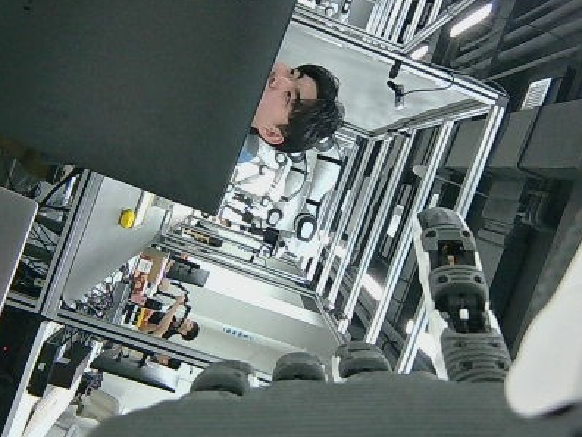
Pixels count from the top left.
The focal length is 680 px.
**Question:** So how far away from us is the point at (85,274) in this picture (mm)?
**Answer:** 2461 mm

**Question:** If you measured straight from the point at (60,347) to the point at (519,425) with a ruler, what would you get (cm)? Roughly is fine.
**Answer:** 241 cm

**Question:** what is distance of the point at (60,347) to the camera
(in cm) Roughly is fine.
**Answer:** 231 cm

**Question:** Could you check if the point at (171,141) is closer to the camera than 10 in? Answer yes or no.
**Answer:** no

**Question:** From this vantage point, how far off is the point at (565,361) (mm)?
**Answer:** 76 mm

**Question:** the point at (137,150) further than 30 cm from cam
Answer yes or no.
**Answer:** yes

